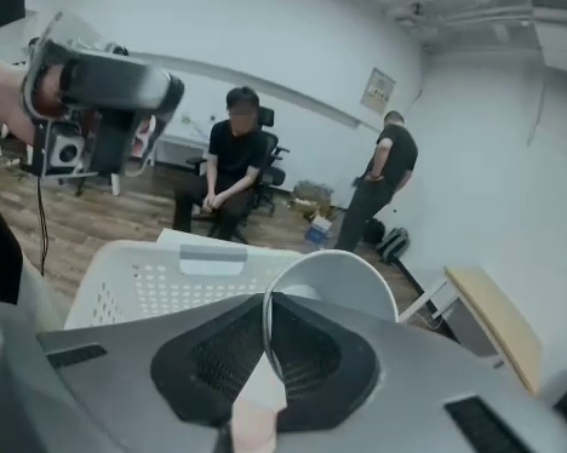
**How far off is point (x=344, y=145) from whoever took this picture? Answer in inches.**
98.4 in

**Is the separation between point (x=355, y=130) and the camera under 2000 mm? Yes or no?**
no

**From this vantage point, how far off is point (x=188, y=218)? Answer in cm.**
132.5 cm

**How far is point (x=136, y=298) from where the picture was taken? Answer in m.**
0.194 m

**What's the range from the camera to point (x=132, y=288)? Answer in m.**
0.184 m

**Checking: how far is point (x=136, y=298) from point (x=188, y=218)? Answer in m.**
1.266 m

